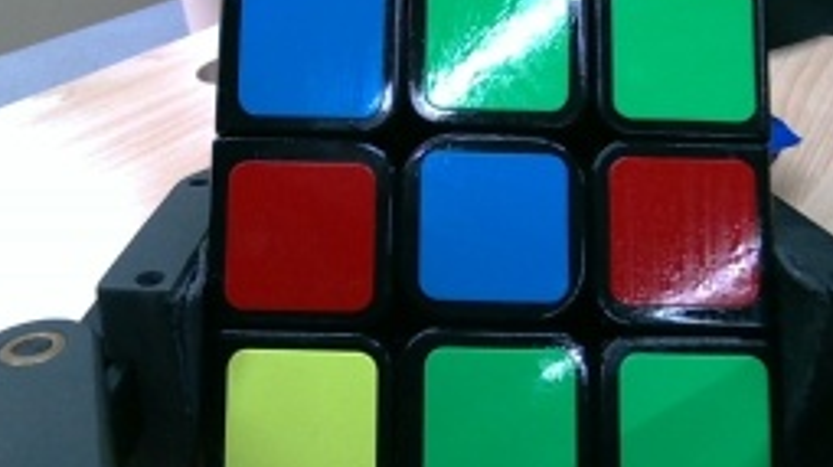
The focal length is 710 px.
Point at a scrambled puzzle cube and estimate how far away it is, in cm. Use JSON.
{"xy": [491, 331], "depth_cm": 7.6}
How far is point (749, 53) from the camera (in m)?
0.079
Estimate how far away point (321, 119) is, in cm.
7.7
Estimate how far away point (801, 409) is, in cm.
7.3
